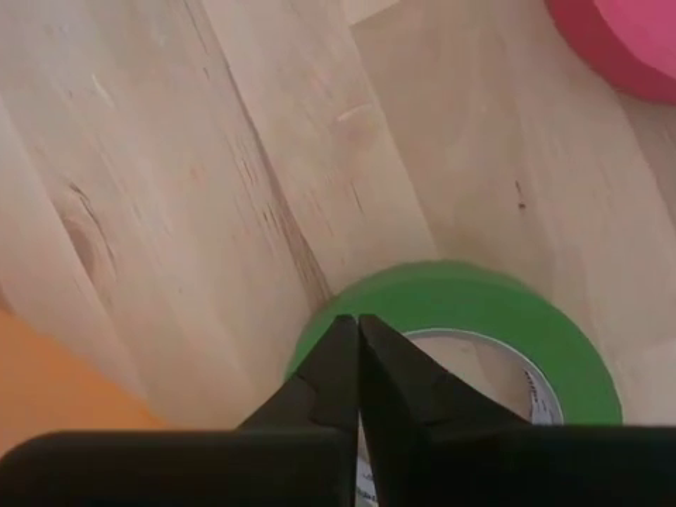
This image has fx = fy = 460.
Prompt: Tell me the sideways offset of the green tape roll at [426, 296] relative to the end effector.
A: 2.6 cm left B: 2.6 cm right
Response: B: 2.6 cm right

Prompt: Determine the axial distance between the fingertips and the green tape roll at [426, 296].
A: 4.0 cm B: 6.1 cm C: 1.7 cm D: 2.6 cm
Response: A: 4.0 cm

